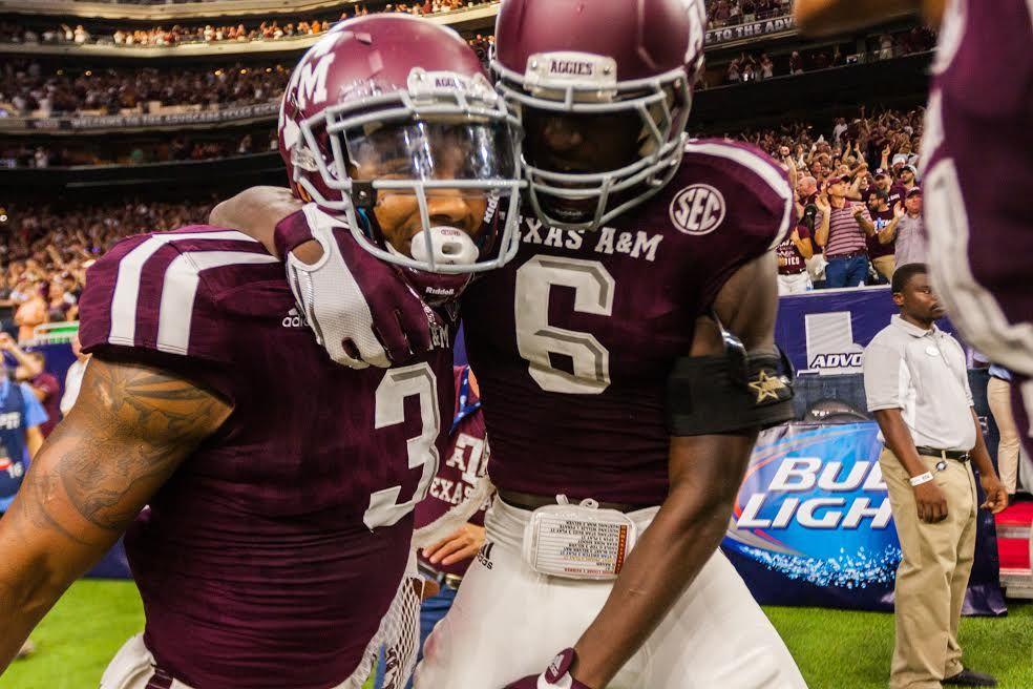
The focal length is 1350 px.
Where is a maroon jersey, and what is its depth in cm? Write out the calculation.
Position in the image: (611, 326)
Endpoints: (494, 483), (746, 146)
Size in pixels = √((746 − 494)² + (483 − 146)²) = 421 px
True size ≈ 50.8 cm
Distance = focal length × true size ÷ size in pixels = 1350 × 50.8 ÷ 421 = 162.9 cm
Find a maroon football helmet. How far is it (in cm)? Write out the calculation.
Position in the image: (403, 142)
Endpoints: (325, 35), (496, 266)
Size in pixels = √((496 − 325)² + (266 − 35)²) = 287 px
True size ≈ 31.1 cm
Distance = focal length × true size ÷ size in pixels = 1350 × 31.1 ÷ 287 = 146.3 cm
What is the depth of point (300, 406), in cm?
145.1
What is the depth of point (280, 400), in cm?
143.7
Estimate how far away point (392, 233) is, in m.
1.434
